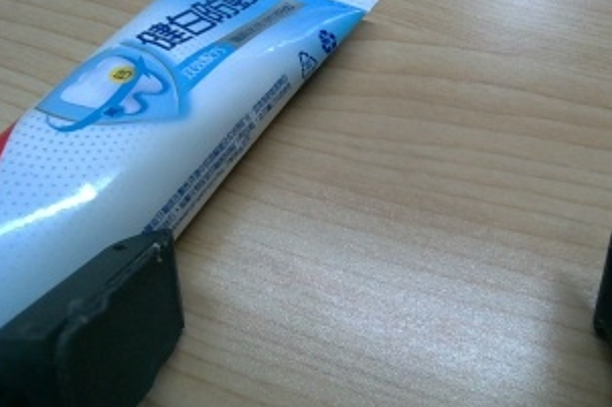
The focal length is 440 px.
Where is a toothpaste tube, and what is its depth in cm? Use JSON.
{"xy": [108, 165], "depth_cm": 8.6}
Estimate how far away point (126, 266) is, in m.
0.068
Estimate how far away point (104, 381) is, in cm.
6.0
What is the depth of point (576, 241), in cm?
10.8
